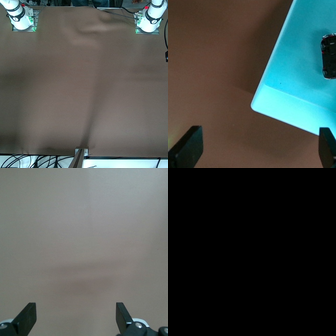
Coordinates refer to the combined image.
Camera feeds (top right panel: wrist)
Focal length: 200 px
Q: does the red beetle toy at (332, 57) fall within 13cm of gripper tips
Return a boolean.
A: false
